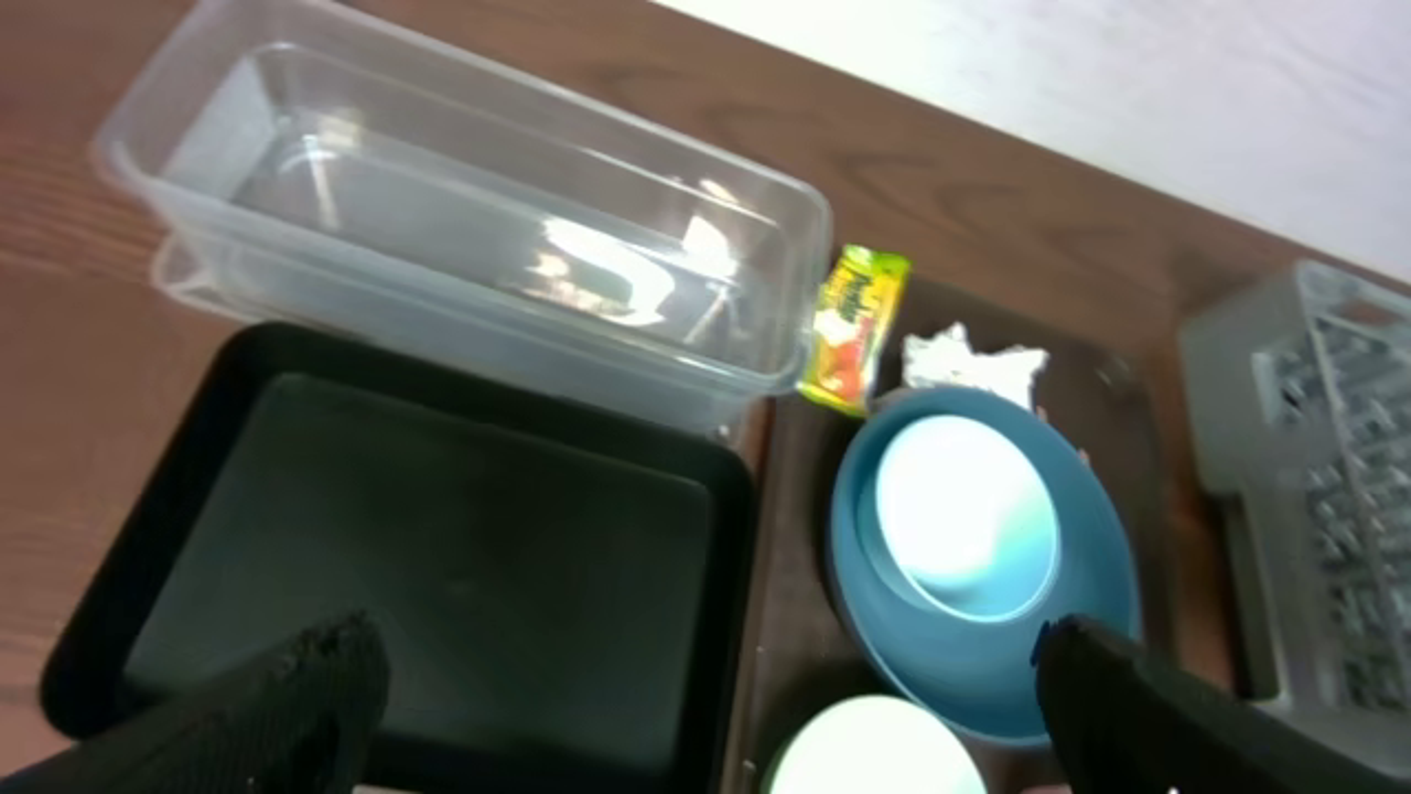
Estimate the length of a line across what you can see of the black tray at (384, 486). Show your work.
Physical size ≈ 27.8 cm
Edges: (127, 523), (742, 618)
Size in pixels = √((742 - 127)² + (618 - 523)²) = 622 px
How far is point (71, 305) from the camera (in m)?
0.354
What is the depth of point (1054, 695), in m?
0.095
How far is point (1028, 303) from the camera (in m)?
0.563
